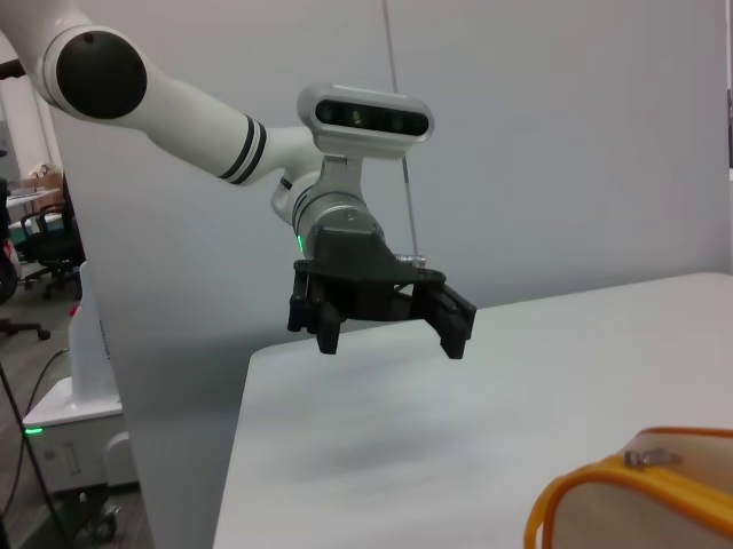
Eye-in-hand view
The office chair @ 46,235 is at a depth of 329.4 cm.
From the viewpoint of this photo, the spot at pixel 441,487 is 48.4 cm away.
The estimated depth of the spot at pixel 546,172 from the camera is 87.0 cm.
distance from the office chair @ 46,235 to the spot at pixel 546,172 is roughly 299.5 cm
